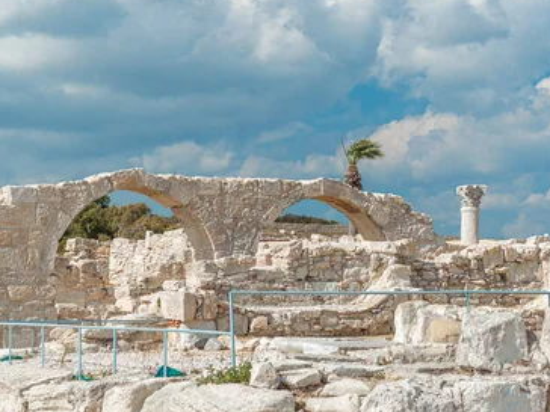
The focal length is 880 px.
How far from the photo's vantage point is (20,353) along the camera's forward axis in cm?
1154

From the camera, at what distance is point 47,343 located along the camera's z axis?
1218cm

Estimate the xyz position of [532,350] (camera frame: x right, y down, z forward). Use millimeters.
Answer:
(1936, 1092, 6560)

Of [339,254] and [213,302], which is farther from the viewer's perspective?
[339,254]

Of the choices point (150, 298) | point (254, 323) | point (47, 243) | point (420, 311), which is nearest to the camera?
point (420, 311)

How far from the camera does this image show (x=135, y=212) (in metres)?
54.6

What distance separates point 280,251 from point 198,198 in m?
7.27

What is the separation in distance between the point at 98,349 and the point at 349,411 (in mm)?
6125

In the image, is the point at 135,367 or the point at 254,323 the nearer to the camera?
the point at 135,367

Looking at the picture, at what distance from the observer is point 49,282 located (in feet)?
53.2

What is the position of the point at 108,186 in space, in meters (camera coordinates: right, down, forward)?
(-3.59, -0.43, 19.28)

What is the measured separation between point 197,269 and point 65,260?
14.9m

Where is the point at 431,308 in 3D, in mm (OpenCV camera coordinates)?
(1455, 957, 8169)

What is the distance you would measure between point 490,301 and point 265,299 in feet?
12.6

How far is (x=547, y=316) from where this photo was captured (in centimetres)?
652

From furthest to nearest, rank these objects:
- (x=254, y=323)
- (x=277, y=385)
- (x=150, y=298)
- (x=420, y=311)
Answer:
(x=150, y=298) > (x=254, y=323) > (x=420, y=311) > (x=277, y=385)

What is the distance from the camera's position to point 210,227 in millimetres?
21913

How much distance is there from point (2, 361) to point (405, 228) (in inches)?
595

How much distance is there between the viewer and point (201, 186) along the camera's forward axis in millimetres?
21808

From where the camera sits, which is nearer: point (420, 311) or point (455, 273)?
point (420, 311)

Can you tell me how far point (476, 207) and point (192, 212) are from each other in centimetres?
988

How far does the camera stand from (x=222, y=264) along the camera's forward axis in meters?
13.2

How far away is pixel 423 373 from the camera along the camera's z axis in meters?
6.47
